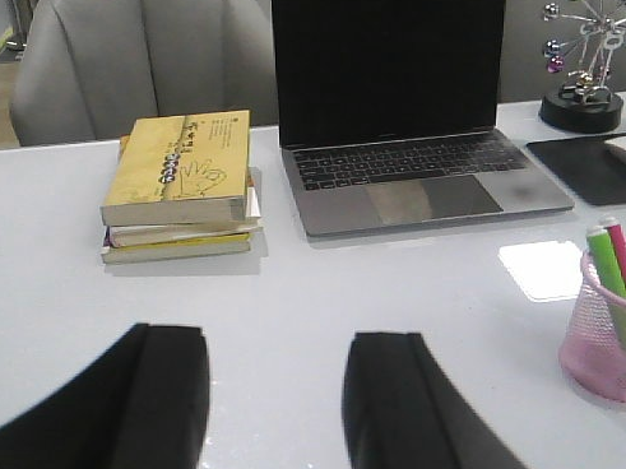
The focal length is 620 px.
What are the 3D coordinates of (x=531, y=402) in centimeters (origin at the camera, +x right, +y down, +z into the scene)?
(16.8, 12.9, 49.7)

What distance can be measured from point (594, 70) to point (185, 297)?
26.08 inches

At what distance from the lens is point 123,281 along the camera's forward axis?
620mm

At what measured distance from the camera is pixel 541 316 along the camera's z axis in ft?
1.890

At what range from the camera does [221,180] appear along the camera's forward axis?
647 millimetres

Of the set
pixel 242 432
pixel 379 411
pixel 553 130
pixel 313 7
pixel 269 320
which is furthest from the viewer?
pixel 553 130

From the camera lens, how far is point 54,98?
1.018 metres

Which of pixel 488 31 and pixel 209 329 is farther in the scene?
pixel 488 31

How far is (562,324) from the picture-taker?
56.9 cm

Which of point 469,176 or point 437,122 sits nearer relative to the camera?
point 469,176

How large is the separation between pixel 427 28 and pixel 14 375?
2.030 feet

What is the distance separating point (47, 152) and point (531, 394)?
0.681 meters

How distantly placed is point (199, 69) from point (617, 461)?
0.907m

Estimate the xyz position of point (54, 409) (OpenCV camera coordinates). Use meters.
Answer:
(-0.035, 0.024, 0.084)

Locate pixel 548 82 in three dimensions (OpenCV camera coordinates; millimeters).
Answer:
(410, -266, 1118)

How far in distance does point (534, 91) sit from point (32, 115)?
85.4 centimetres

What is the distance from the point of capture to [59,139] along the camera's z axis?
1.031 metres

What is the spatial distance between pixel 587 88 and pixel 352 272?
485 millimetres

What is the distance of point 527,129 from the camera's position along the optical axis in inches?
35.41

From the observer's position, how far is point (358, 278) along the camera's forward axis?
0.620 m

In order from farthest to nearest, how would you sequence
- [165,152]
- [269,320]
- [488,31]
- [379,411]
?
[488,31] → [165,152] → [269,320] → [379,411]

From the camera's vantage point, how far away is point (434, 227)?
0.693 m
